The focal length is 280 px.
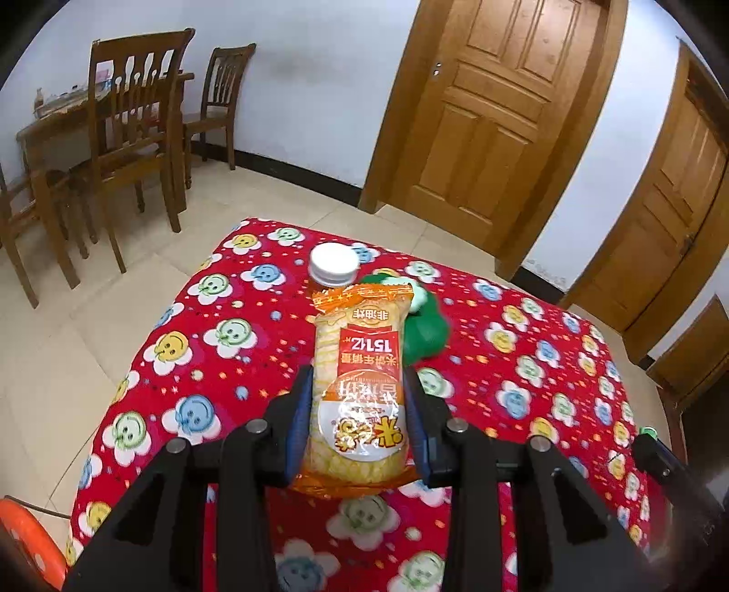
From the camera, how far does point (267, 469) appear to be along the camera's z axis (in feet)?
0.21

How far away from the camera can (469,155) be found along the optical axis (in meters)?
1.32

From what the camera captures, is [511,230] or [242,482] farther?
[511,230]

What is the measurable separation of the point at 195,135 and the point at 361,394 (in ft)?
7.61

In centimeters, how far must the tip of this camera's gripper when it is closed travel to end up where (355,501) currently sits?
8.5

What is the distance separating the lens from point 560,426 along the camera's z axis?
7.91 inches

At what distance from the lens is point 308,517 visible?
12.4cm

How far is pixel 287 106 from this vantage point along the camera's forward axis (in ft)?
4.33

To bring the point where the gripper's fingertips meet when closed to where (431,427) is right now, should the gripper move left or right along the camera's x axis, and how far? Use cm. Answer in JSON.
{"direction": "right", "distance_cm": 2.2}

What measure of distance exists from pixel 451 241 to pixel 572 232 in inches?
28.57

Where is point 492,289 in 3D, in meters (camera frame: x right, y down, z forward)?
(0.162, -0.015, 0.322)

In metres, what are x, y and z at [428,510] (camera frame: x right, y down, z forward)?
(0.043, 0.134, 0.139)

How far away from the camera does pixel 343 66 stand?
1076 mm

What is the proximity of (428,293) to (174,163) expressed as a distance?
133.5cm

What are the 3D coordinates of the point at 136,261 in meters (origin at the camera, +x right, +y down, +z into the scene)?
(-0.984, -0.174, 0.926)

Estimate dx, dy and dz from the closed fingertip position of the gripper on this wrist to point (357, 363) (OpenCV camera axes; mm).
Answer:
(-1, -10, -20)

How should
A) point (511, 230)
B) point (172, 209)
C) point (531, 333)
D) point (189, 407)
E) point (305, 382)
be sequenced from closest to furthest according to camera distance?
point (305, 382) < point (189, 407) < point (531, 333) < point (172, 209) < point (511, 230)

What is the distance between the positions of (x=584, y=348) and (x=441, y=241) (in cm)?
132.6

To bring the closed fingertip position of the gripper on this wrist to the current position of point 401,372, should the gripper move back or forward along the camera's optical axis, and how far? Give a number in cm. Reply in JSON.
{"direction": "back", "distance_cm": 1.9}

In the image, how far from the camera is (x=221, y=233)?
1.17m

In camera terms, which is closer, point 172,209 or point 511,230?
point 172,209

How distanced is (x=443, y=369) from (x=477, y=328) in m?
0.07

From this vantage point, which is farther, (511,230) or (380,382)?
(511,230)

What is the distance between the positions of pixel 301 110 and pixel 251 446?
1717 millimetres

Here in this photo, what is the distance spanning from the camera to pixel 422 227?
161.2cm

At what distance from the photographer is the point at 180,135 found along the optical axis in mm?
909

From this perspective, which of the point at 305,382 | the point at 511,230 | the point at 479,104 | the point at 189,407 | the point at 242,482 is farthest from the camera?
the point at 511,230
